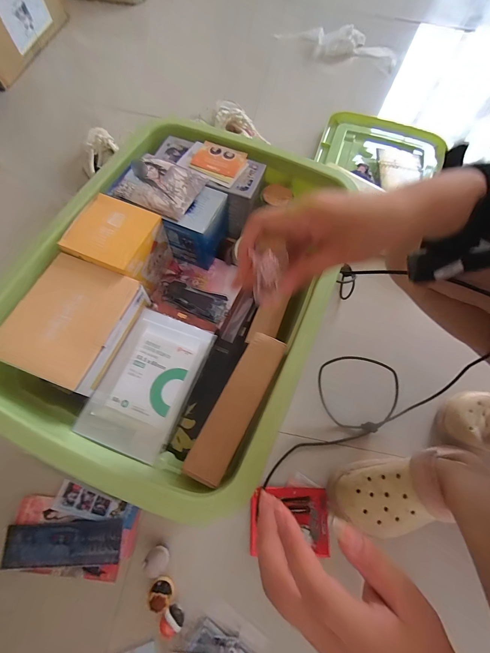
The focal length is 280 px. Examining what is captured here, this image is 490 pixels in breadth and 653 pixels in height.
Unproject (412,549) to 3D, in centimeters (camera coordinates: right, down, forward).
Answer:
(27.0, 36.0, 45.8)

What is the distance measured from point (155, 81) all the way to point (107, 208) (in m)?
1.40

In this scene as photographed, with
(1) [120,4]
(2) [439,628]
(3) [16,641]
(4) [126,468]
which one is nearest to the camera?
(2) [439,628]

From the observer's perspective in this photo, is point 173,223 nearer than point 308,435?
Yes

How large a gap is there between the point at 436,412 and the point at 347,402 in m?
0.17

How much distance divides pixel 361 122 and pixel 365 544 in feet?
3.33

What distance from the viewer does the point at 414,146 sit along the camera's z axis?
2.647 ft

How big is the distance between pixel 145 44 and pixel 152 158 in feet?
4.33

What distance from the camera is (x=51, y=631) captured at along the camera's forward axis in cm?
41.5

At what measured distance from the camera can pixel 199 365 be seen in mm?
328

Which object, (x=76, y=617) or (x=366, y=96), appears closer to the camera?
(x=76, y=617)

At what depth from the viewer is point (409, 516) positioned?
41.9 centimetres

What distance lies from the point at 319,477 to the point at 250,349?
33.2 cm

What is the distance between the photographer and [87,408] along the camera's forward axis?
1.005ft

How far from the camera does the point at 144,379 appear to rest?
0.31 m

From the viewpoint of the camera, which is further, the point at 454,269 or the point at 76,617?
the point at 76,617

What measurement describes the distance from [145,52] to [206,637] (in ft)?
6.18

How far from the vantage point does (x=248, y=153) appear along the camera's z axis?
41.5cm

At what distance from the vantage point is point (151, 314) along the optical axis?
34.8 centimetres

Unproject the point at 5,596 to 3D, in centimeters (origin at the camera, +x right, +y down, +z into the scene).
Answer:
(-37.2, 41.9, 44.0)

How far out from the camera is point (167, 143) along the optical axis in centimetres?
41.7

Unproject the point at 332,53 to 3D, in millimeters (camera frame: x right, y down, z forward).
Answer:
(308, -956, 994)

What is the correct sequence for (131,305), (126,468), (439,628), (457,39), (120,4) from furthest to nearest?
(457,39)
(120,4)
(131,305)
(126,468)
(439,628)
